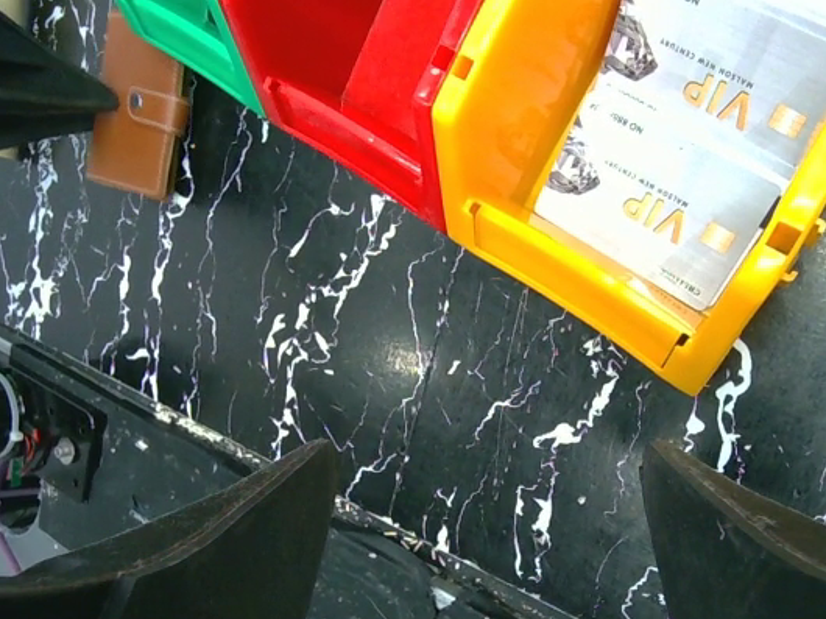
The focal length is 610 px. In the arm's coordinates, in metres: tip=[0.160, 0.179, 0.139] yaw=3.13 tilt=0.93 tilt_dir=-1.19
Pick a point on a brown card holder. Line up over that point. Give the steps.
Brown card holder: at (134, 145)
Spot straight below the gripper: (624, 412)
Error right in the image ≈ -0.299 m
Error up in the image ≈ 0.154 m
Image right, in the arm's axes = (cos(yaw), sin(yaw)) = (cos(3.13), sin(3.13)) = (-1.000, 0.012)
Image up, in the arm's axes = (-sin(yaw), cos(yaw)) = (-0.012, -1.000)
Move = error right * image right + error up * image up = -0.299 * (-1.000, 0.012) + 0.154 * (-0.012, -1.000) = (0.297, -0.158) m
Target = tip + move = (0.160, 0.179) + (0.297, -0.158) = (0.457, 0.021) m
Length of the move = sqrt(0.297^2 + (-0.158)^2) = 0.336 m
Lined up before the move (within 0.02 m)? 0.336 >= 0.02, so no
